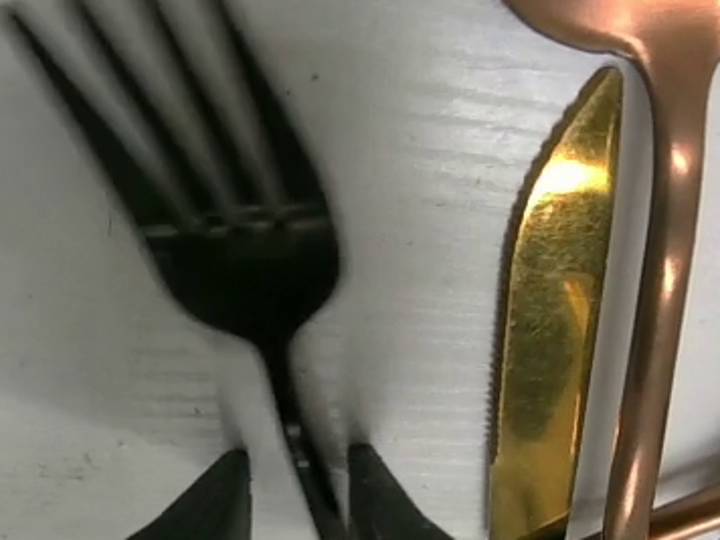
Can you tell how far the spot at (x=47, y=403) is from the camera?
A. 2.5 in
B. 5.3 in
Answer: B
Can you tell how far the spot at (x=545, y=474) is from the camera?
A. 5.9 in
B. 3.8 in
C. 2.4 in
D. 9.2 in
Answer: A
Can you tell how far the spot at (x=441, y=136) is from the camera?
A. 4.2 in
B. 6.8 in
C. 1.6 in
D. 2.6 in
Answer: A
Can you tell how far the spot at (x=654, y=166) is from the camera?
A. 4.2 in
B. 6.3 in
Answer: A
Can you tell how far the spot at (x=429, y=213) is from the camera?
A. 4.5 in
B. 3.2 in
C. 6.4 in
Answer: A
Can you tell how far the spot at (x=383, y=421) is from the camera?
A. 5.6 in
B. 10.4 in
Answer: A
